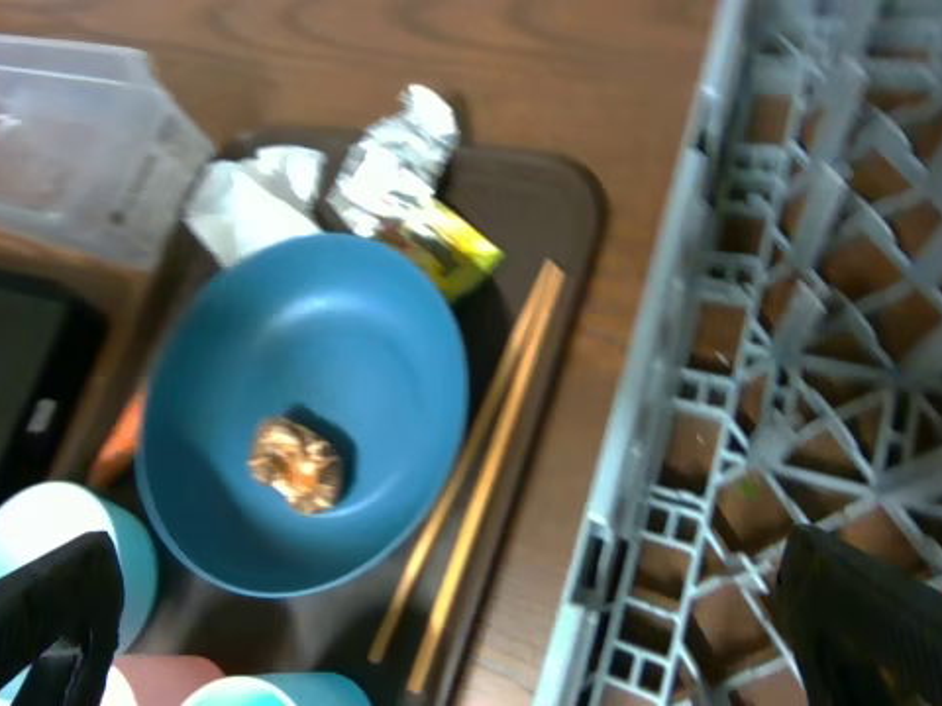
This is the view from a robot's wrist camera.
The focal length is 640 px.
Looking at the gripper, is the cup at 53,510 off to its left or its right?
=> Going by the photo, left.
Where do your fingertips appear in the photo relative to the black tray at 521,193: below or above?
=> In the photo, the fingertips are below the black tray at 521,193.
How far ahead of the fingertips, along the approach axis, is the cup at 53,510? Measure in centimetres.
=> Estimated 24.4 centimetres.
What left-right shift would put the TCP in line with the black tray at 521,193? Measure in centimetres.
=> 3.9 centimetres to the right, more or less.
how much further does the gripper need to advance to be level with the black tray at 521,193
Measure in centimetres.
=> The black tray at 521,193 is 33.2 centimetres ahead.
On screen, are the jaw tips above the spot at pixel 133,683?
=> Yes.
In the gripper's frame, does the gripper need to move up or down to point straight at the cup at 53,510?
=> The gripper should go down.
